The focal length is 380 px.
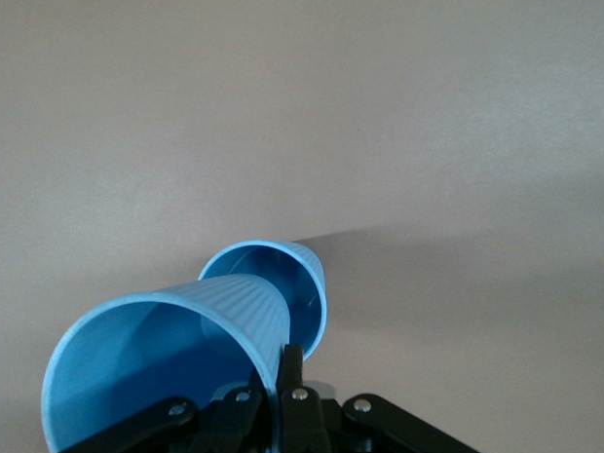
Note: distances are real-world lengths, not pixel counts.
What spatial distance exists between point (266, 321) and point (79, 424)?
0.250ft

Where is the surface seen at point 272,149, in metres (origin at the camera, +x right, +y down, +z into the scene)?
(-0.025, -0.066, 0.324)

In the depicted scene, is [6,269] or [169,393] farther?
[6,269]

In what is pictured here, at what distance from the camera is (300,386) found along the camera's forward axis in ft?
0.403

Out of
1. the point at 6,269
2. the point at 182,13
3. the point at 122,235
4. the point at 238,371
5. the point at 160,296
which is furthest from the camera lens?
the point at 6,269

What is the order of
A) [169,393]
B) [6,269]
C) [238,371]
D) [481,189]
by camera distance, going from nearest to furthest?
[169,393], [238,371], [481,189], [6,269]

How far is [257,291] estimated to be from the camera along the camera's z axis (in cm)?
20.9

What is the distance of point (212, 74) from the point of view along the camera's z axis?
32.7 cm

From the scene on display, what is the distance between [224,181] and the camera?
0.333 metres

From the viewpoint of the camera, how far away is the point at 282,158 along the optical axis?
1.060ft

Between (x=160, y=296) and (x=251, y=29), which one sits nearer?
(x=160, y=296)

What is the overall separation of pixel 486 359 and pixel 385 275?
108mm

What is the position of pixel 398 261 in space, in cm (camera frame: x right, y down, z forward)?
(8.1, 2.9, 31.4)

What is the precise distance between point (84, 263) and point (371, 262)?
0.894 ft

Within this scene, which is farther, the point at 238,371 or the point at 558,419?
the point at 558,419

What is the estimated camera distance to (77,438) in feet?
0.435

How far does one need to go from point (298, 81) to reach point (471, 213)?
0.179m

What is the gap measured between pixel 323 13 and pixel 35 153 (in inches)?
11.77

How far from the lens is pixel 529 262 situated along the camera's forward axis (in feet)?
0.974

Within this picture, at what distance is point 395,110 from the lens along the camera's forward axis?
1.002 ft

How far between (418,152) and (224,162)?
0.165 m

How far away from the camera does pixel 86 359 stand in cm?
14.1

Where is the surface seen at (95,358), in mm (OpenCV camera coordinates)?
(-80, 51, 145)
